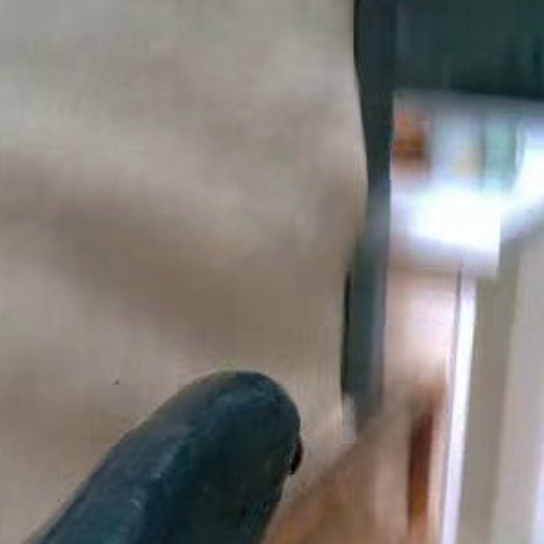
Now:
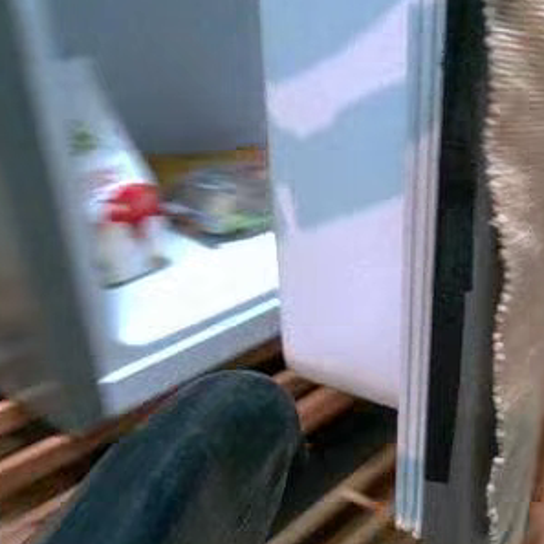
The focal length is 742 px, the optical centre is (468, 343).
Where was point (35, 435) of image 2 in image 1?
out of view
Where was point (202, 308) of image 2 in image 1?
out of view
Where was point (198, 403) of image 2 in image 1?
on the gripper
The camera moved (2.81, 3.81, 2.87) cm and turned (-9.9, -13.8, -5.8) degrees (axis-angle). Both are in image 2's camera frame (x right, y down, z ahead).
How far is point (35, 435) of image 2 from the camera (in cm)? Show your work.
Same point in image 1: out of view, so can't triangulate
Depth by eye ≈ 40.1 cm
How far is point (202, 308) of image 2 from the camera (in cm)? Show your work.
Same point in image 1: out of view, so can't triangulate
Depth by eye ≈ 38.8 cm
